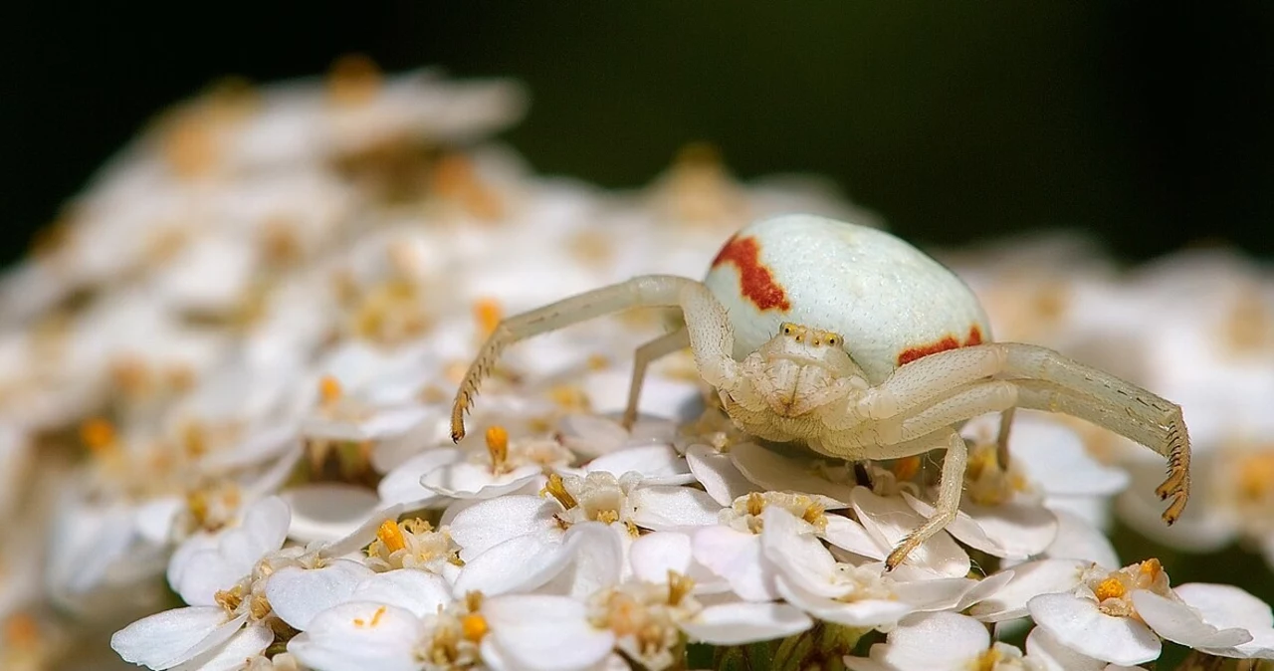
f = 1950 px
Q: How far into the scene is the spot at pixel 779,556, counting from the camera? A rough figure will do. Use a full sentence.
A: In camera coordinates, the spot at pixel 779,556 has a depth of 4 centimetres.
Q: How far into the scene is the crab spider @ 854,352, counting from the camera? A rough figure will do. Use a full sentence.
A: In camera coordinates, the crab spider @ 854,352 has a depth of 4 centimetres.
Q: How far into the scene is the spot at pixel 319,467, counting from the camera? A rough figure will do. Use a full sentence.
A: In camera coordinates, the spot at pixel 319,467 has a depth of 5 centimetres.
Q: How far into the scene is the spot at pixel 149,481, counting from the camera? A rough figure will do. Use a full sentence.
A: In camera coordinates, the spot at pixel 149,481 has a depth of 5 centimetres.
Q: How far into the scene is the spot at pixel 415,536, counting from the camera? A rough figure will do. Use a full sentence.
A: In camera coordinates, the spot at pixel 415,536 has a depth of 4 centimetres.
